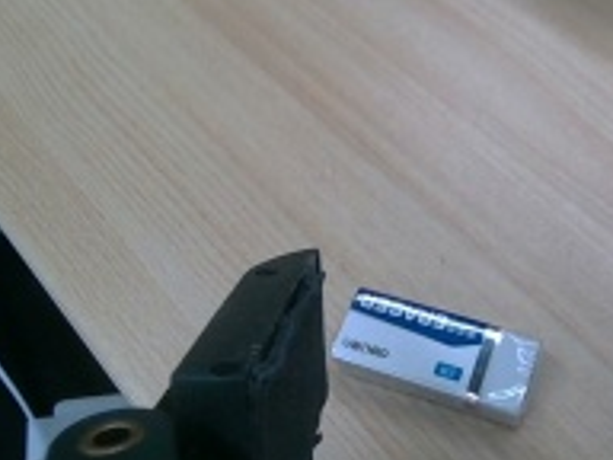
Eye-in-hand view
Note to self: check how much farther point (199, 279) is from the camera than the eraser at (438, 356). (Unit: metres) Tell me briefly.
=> The gap is 0.033 m.
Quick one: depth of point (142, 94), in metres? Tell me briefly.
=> Roughly 0.216 m from the viewpoint.
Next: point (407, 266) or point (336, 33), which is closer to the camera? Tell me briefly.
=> Point (407, 266) is nearer the lens.
